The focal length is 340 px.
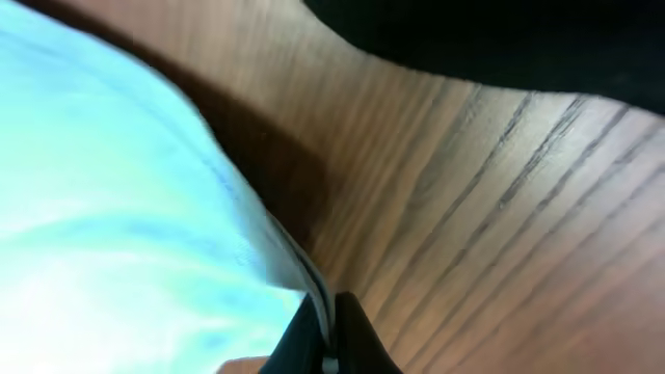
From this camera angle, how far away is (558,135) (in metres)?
0.09

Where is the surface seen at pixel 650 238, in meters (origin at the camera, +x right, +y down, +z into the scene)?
(0.094, 0.015, 0.098)

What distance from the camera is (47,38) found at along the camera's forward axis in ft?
0.28

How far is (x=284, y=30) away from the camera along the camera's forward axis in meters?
0.08

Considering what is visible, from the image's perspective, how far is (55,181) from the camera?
0.10 m

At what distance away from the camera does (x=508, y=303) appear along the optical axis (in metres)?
0.12

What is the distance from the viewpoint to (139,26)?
0.285ft

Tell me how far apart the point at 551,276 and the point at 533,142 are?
5.1 cm

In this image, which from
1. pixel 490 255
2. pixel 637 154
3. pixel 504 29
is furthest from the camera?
pixel 490 255

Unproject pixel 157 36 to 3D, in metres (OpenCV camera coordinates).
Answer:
(-0.045, -0.039, 0.088)

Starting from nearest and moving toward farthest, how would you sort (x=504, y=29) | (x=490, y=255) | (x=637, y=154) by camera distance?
(x=504, y=29)
(x=637, y=154)
(x=490, y=255)

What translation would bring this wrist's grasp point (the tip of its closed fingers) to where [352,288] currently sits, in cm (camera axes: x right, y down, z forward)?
(0.9, 0.4, 3.3)

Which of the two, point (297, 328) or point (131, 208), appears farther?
point (131, 208)

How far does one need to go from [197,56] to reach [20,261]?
107mm

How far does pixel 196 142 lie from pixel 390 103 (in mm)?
53

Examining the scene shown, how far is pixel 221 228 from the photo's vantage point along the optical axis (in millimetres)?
103

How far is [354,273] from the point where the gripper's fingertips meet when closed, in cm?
3.0

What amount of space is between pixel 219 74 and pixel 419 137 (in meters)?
0.06

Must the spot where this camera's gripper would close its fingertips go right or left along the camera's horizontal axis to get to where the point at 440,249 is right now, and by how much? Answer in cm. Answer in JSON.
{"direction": "right", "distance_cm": 3.7}

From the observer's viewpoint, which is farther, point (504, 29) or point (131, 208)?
point (131, 208)

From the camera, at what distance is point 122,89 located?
8.8 cm

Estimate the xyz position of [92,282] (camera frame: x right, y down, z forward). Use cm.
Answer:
(-8.8, 3.6, 12.4)

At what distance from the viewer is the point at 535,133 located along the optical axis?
0.09 m

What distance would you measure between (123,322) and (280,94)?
114 millimetres

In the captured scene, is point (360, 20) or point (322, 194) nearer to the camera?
point (360, 20)

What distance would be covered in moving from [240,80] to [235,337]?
0.09 m

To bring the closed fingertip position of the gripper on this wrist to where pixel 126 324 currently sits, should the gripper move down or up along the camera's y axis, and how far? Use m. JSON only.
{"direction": "down", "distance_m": 0.021}
